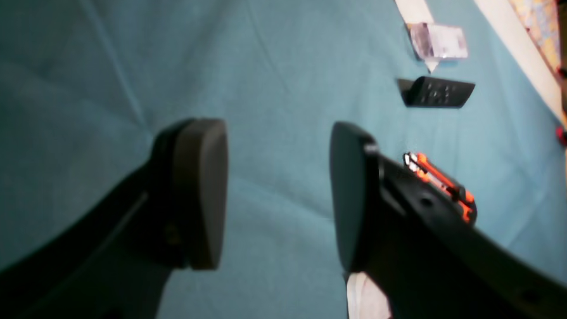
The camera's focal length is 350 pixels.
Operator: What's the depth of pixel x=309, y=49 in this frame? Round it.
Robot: about 33cm
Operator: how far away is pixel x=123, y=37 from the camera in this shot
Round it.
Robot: about 22cm
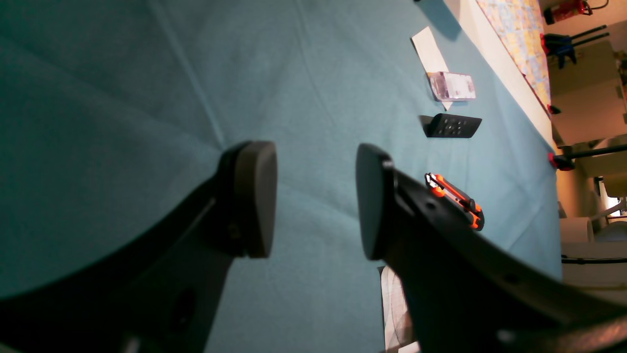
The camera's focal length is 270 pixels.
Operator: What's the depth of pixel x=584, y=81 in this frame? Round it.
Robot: about 313cm
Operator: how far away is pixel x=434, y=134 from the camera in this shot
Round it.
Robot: about 42cm
